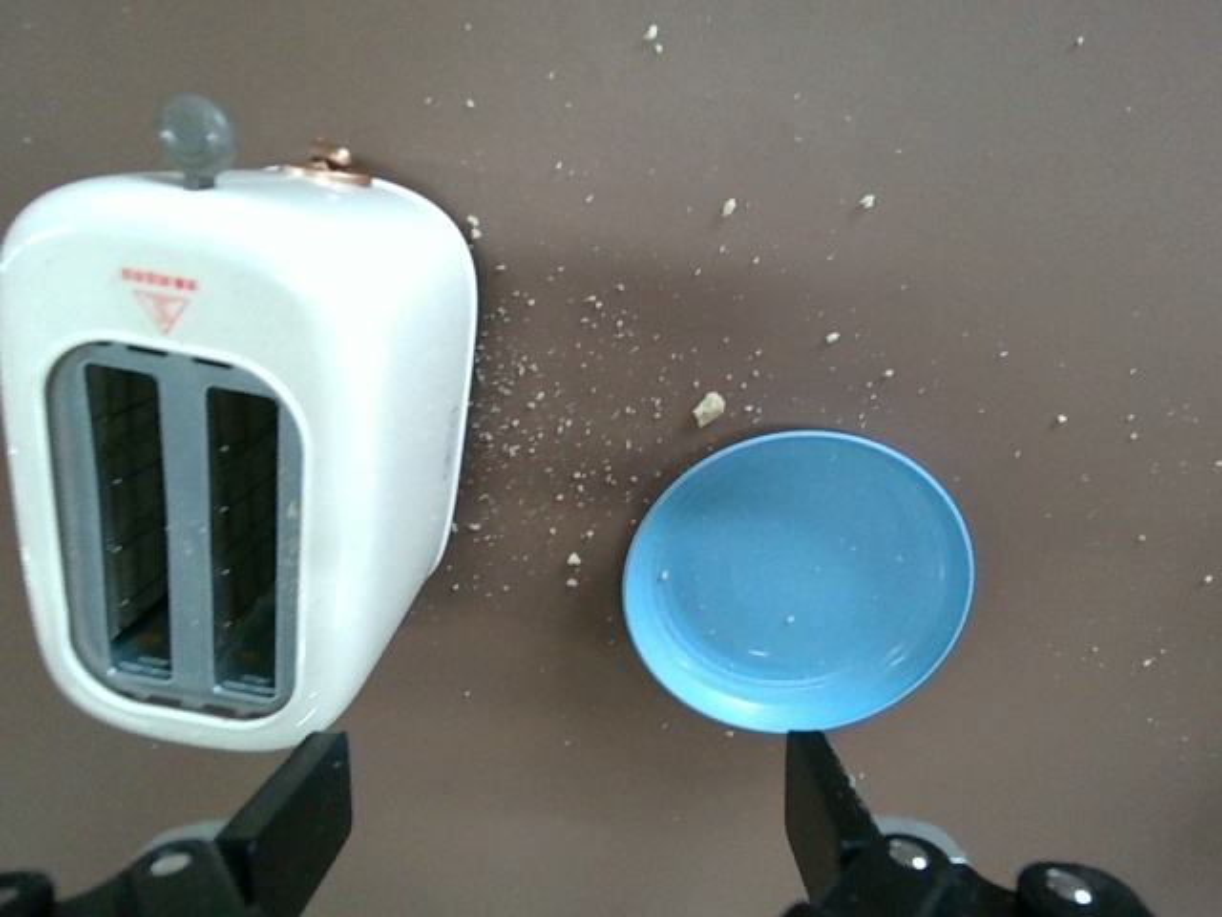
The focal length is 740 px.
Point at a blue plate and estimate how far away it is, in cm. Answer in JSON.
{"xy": [799, 574], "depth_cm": 43.8}
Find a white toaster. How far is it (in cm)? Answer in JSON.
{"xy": [235, 358], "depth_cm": 23.9}
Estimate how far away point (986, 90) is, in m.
0.345
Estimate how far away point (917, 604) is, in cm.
43.7
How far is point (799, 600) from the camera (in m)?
0.445
